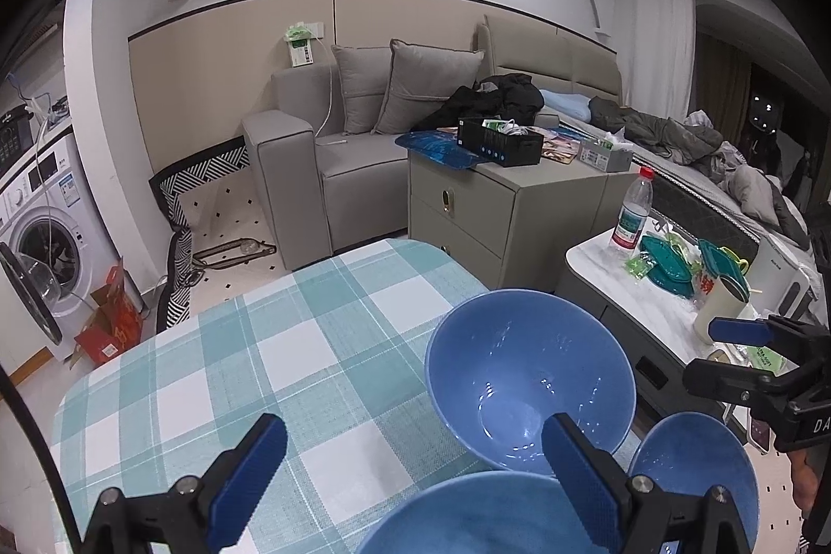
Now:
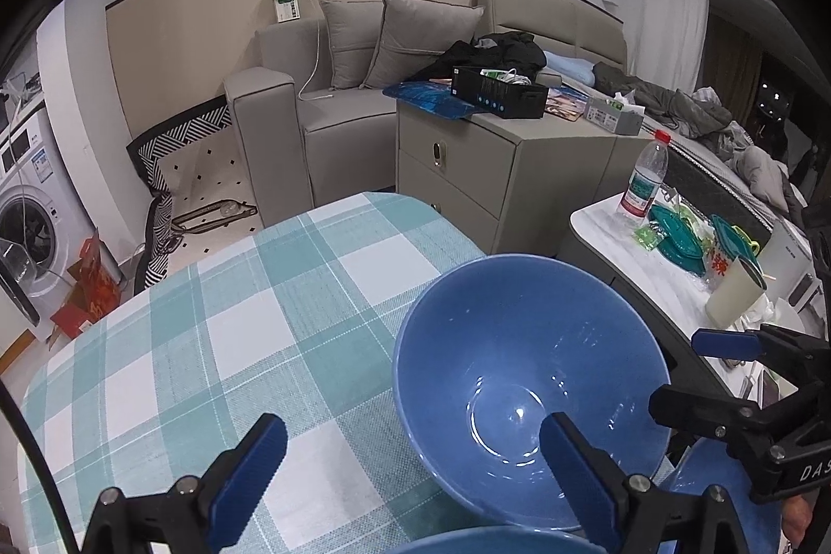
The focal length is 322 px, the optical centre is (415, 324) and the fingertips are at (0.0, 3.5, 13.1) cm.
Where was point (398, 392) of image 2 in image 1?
[432, 394]
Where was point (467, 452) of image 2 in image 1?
[482, 442]
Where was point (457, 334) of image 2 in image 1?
[469, 350]
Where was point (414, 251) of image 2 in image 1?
[431, 289]
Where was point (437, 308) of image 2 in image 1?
[454, 330]
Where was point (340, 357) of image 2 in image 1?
[375, 373]
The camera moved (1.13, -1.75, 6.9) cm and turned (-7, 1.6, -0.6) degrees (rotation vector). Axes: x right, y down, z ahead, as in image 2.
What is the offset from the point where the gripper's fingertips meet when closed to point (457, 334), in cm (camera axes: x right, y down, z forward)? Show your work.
Same point in image 1: (469, 350)
Lens distortion: small
Corrected for the turn = (469, 350) rotated by (7, -1.6, 0.6) degrees = (460, 311)
Shift in y = 311 - 334 = -23 px
Pixels from centre = 311 - 324 = -13 px
Depth = (focal length × move down - pixels from centre × move ahead) / shift = (322 × (-1.75) - (-13) × 6.9) / (-23) = (-563.5 - (-89.7)) / (-23) = -473.8 / (-23) = 20.6 cm
Right of the camera = (x - centre x) × depth / focal length = (457 - 415) × 20.6 / 322 = 2.7 cm
Down from the camera = (y - centre y) × depth / focal length = (334 - 324) × 20.6 / 322 = 0.6 cm
Offset = (right, down, depth) - fingertips = (2.7, 0.6, 20.6) - (0.0, 3.5, 13.1) = (2.7, -2.9, 7.5) cm
Would the fingertips close on that exact spot? no
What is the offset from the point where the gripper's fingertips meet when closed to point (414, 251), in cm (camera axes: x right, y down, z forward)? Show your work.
Same point in image 1: (431, 289)
Lens distortion: small
Corrected for the turn = (431, 289) rotated by (7, -1.6, 0.6) degrees = (423, 249)
Shift in x = 423 - 414 = 9 px, too small to triangulate
Estimated depth ≈ 32.6 cm
Right of the camera ≈ -0.1 cm
Down from the camera ≈ -7.6 cm
Offset = (right, down, depth) - fingertips = (-0.1, -7.6, 32.6) - (0.0, 3.5, 13.1) = (-0.1, -11.1, 19.5) cm
Would the fingertips close on that exact spot? no
